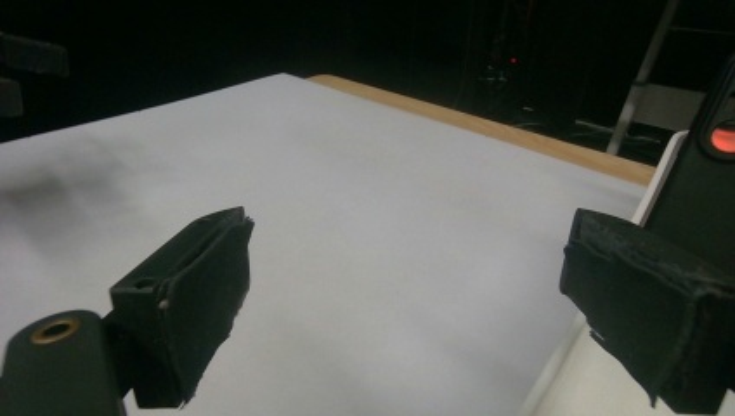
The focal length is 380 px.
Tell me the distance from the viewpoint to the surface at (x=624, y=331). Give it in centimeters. 7.4 cm
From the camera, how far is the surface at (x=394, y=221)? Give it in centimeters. 31.5 cm
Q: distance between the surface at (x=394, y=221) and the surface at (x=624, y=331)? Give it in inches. 9.6 in
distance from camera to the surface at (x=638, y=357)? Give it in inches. 2.8 in
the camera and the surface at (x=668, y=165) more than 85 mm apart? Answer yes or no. yes
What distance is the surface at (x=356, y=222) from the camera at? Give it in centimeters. 31.4 cm
